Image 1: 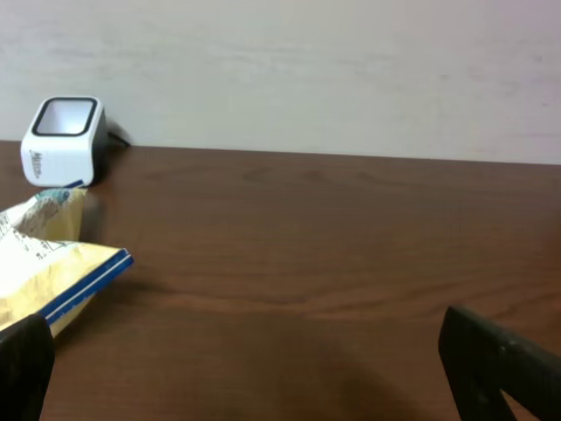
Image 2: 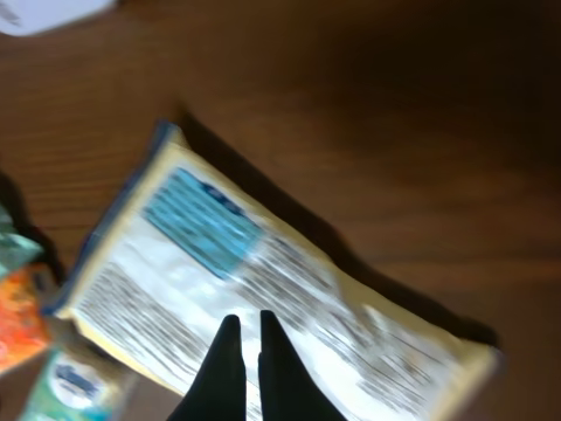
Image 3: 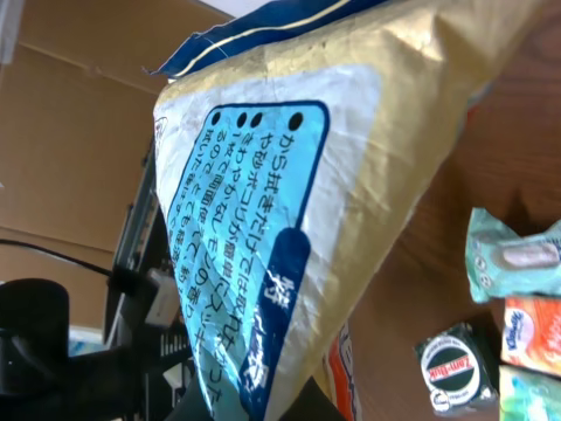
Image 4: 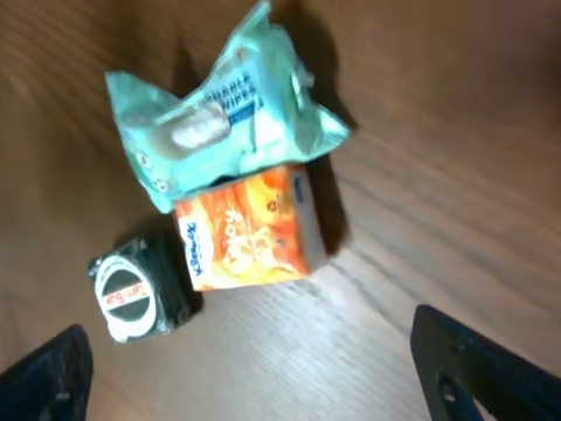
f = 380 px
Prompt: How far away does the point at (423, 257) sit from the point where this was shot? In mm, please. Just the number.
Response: 180

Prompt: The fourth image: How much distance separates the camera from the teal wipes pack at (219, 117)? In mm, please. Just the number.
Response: 179

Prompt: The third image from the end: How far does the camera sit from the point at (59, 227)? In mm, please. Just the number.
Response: 244

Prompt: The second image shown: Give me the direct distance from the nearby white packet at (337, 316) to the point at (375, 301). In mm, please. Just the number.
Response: 25

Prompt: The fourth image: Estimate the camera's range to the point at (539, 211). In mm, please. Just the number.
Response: 158

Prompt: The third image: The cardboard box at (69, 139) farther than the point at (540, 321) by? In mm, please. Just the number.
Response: 489

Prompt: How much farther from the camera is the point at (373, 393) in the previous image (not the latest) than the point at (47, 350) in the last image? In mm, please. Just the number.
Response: 372

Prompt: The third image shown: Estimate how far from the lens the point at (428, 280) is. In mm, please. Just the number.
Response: 427

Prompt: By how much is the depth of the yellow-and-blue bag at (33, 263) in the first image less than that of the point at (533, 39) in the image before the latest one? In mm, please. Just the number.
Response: 166

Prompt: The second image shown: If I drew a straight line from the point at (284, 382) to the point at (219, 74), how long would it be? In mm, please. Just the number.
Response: 209

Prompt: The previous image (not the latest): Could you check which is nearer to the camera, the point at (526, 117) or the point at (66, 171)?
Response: point at (526, 117)

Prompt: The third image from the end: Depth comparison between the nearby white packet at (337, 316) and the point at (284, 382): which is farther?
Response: nearby white packet at (337, 316)

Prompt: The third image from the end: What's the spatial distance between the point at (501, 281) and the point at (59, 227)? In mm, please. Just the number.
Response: 273

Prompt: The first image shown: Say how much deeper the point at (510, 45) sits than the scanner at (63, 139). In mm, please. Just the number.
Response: 121

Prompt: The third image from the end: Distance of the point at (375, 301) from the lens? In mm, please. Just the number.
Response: 213

